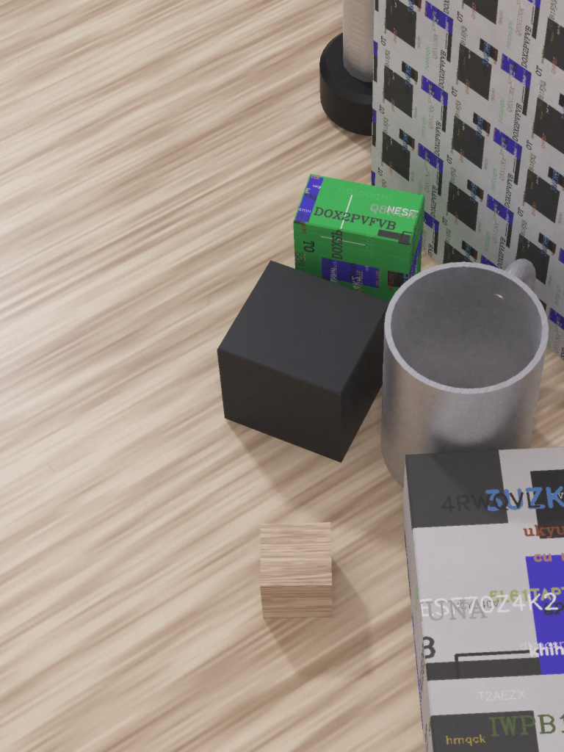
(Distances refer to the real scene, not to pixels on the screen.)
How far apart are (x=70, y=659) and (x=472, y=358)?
0.860ft

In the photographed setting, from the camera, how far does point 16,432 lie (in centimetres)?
90.5

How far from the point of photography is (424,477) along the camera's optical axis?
81.2cm

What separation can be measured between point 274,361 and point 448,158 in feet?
0.485

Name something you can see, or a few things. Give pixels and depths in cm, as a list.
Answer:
- mug [462, 349]: 88.3 cm

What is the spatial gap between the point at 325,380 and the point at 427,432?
0.059 metres

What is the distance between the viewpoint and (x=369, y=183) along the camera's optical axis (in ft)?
3.274

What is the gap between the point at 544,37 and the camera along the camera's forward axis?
762mm

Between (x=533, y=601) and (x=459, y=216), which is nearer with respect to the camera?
(x=533, y=601)

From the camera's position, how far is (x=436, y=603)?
773 mm

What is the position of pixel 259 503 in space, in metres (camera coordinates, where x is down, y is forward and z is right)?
(0.067, 0.875, -0.012)

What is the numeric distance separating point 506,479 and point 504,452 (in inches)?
0.63

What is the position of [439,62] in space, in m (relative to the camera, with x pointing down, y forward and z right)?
(-0.158, 0.839, 0.079)

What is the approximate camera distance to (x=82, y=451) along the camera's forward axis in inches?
35.31

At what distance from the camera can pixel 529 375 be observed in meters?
0.791

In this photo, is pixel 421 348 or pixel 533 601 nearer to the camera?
pixel 533 601

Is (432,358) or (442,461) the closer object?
(442,461)

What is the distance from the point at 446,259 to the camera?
95.2cm
